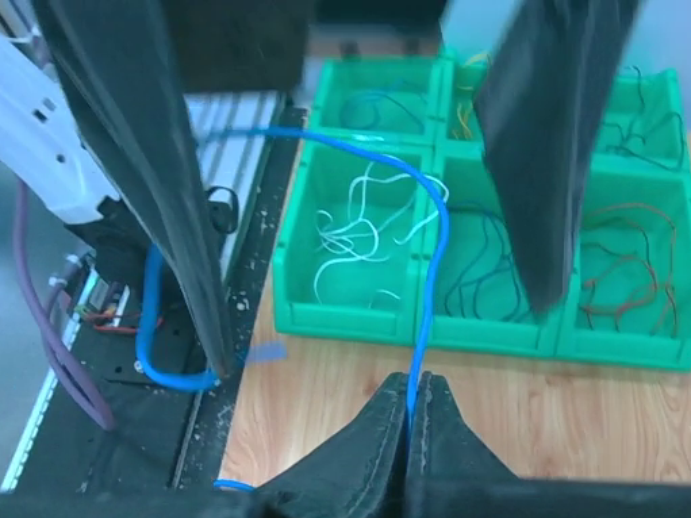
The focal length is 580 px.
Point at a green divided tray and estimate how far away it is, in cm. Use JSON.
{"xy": [380, 95], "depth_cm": 67.5}
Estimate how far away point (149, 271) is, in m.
0.450
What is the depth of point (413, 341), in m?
0.498
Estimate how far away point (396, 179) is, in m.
0.563
